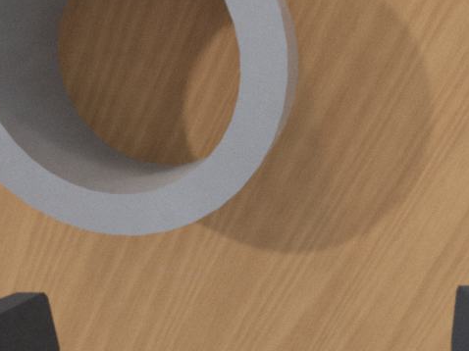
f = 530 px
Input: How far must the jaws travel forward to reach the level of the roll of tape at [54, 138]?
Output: The roll of tape: 9.5 centimetres.
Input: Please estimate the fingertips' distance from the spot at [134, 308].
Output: My estimate: 14.9 centimetres.
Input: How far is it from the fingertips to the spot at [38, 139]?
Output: Around 11.6 centimetres to the spot at [38, 139].
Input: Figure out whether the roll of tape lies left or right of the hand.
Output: That's left.
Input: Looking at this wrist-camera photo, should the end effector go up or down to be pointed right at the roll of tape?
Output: Nudge it up.
